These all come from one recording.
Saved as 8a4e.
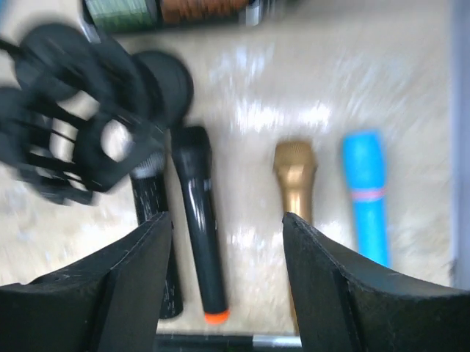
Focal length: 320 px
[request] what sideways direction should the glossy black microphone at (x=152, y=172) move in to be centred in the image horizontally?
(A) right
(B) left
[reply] (A) right
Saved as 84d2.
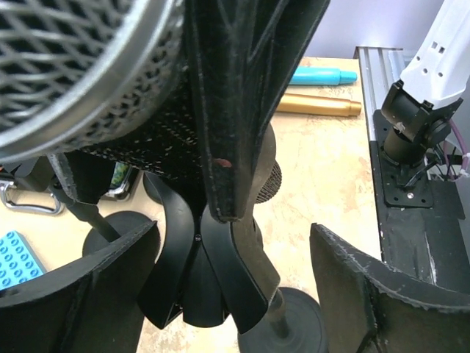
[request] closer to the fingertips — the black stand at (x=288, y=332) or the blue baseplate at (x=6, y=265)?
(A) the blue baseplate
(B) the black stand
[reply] (B) the black stand
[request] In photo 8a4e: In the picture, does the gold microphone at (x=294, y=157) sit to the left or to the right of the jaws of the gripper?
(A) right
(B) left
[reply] (A) right
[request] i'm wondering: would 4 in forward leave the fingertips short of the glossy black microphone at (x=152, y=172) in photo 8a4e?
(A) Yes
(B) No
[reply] (A) Yes
